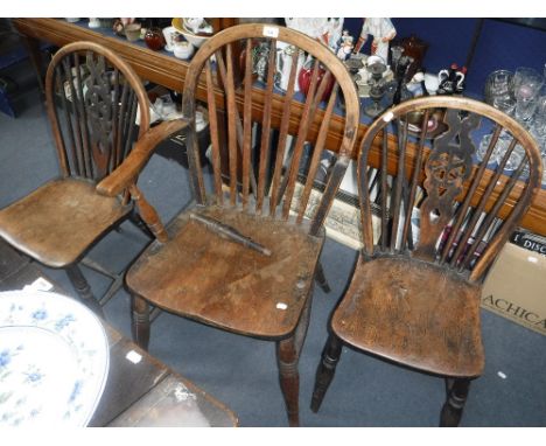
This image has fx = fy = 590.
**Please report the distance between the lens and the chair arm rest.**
Estimated at 1.57 metres.

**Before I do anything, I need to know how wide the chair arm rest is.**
Maybe 0.05 metres.

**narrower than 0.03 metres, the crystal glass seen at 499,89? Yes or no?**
no

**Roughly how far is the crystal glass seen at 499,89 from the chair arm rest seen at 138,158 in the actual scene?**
~1.14 metres

